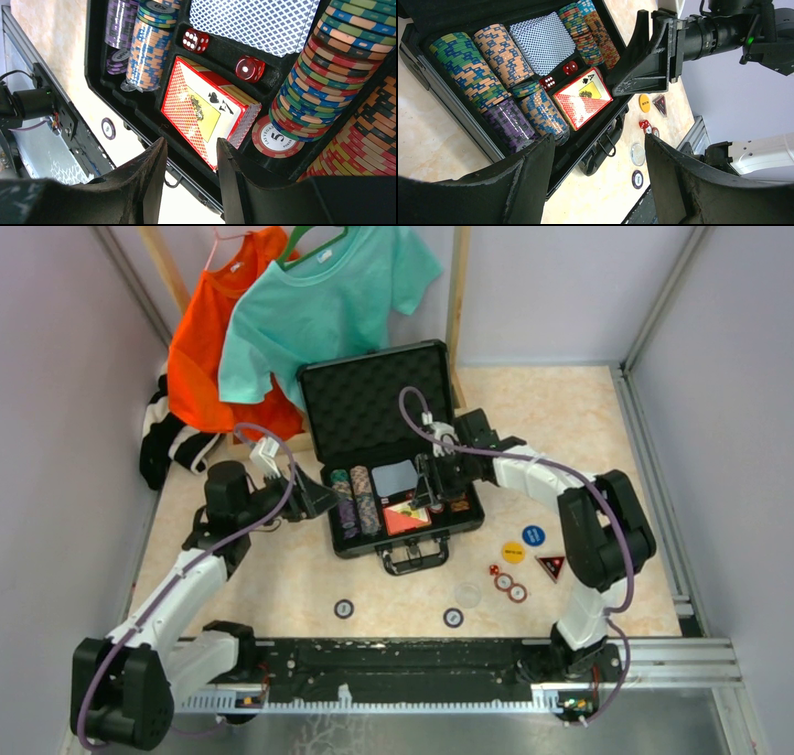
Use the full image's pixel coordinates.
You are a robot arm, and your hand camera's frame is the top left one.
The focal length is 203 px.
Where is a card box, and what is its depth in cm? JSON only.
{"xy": [201, 112], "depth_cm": 17.8}
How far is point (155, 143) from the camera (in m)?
0.13
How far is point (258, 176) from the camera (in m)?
0.08
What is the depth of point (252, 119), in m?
0.16
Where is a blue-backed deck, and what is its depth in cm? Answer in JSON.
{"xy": [261, 21], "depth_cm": 13.9}
